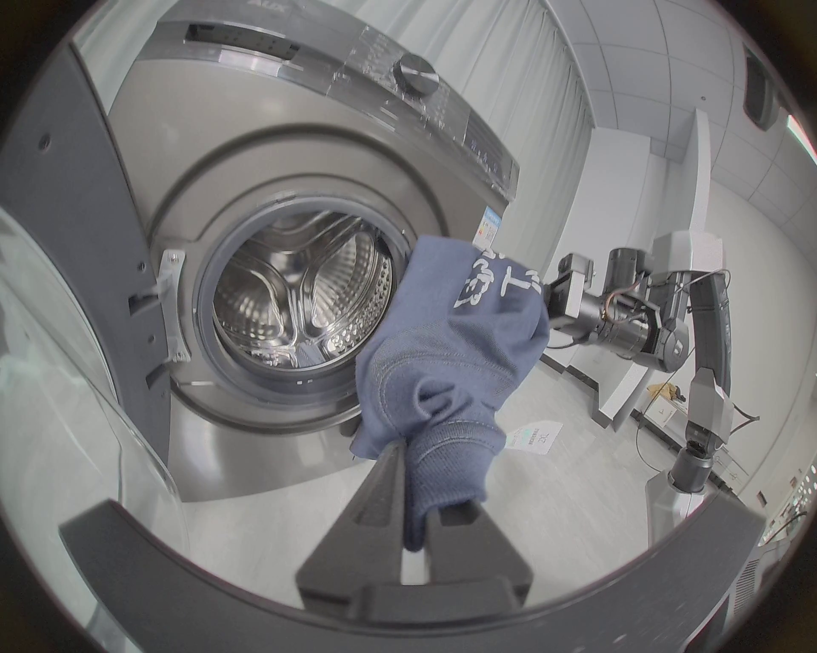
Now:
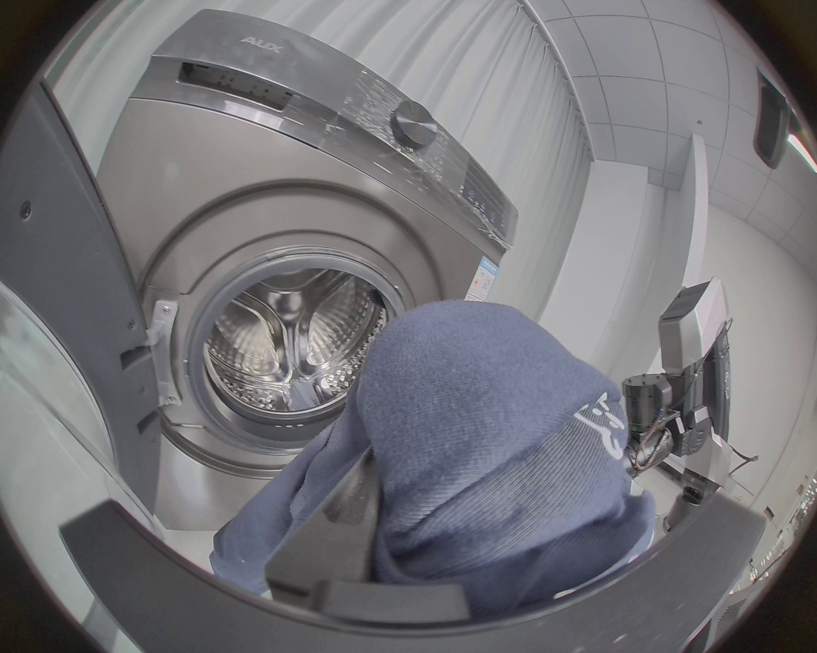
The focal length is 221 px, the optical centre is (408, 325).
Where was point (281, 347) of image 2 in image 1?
[285, 310]
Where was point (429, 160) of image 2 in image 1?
[432, 109]
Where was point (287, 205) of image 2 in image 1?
[294, 149]
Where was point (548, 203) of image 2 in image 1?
[549, 167]
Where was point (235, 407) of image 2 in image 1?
[244, 364]
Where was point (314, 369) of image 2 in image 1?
[319, 331]
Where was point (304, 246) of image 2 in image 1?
[312, 189]
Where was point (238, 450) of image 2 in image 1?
[249, 407]
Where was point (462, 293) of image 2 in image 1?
[467, 240]
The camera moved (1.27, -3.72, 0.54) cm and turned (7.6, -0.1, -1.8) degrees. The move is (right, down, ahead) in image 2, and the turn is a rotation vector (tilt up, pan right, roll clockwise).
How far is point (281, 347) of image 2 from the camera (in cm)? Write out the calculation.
Same point in image 1: (285, 310)
Lens distortion: too large to triangulate
Estimated depth ≈ 53.4 cm
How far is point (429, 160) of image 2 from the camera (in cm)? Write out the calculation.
Same point in image 1: (432, 109)
Lens distortion: too large to triangulate
Estimated depth ≈ 23.9 cm
